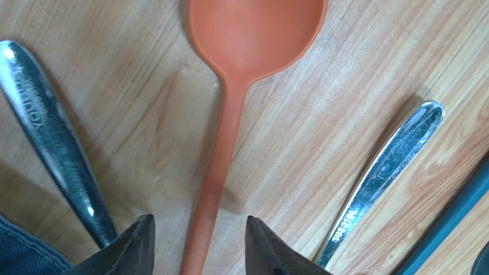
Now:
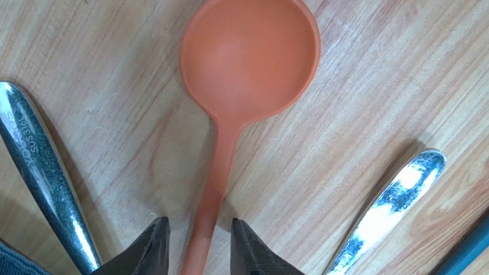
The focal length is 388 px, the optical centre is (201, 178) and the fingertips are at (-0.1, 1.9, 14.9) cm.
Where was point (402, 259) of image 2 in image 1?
[402, 216]
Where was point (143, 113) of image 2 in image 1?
[150, 73]
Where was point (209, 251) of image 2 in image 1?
[216, 216]
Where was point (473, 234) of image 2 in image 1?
[467, 188]
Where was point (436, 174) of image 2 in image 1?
[433, 129]
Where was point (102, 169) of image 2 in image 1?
[108, 133]
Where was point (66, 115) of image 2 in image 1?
[71, 76]
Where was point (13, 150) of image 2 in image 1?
[17, 115]
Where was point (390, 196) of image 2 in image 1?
[391, 152]
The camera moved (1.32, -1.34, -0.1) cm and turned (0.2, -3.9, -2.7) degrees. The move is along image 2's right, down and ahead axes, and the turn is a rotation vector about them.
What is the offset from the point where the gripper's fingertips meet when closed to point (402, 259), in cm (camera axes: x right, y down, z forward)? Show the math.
Same point in image 1: (402, 216)
Lens distortion: small
With the camera's turn undone = (402, 216) rotated by (-0.2, 3.9, 2.7) degrees = (435, 229)
Parallax in x = 435 - 402 = 33 px
Pixels from centre = 435 - 201 = 234 px
Depth = (focal length · move right - pixels from centre · move ahead) / parallax = (388 · 1.32 - 234 · (-0.1)) / 33 = (512.16 - (-23.4)) / 33 = 535.56 / 33 = 16.2 cm
Right of the camera = (x - centre x) · depth / focal length = (402 - 201) · 16.2 / 388 = 8.4 cm
Down from the camera = (y - centre y) · depth / focal length = (259 - 178) · 16.2 / 388 = 3.4 cm
From the fingertips = (right, down, depth) - fingertips = (8.4, 3.4, 16.2) - (-0.1, 1.9, 14.9) = (8.5, 1.5, 1.3) cm
Between the fingers? no
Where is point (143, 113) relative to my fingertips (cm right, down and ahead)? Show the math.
Same point in image 1: (150, 73)
Lens distortion: small
With the camera's turn undone = (150, 73) rotated by (-0.2, 3.9, 2.7) degrees = (182, 73)
Parallax in y = 73 - 113 = -40 px
Pixels from centre = 73 - 178 = -105 px
Depth = (focal length · move down - pixels from centre · move ahead) / parallax = (388 · (-1.34) - (-105) · (-0.1)) / (-40) = (-519.92 - 10.5) / (-40) = -530.42 / (-40) = 13.3 cm
Right of the camera = (x - centre x) · depth / focal length = (143 - 201) · 13.3 / 388 = -2.0 cm
Down from the camera = (y - centre y) · depth / focal length = (113 - 178) · 13.3 / 388 = -2.2 cm
From the fingertips = (right, down, depth) - fingertips = (-2.0, -2.2, 13.3) - (-0.1, 1.9, 14.9) = (-1.9, -4.1, -1.6) cm
Between the fingers? no
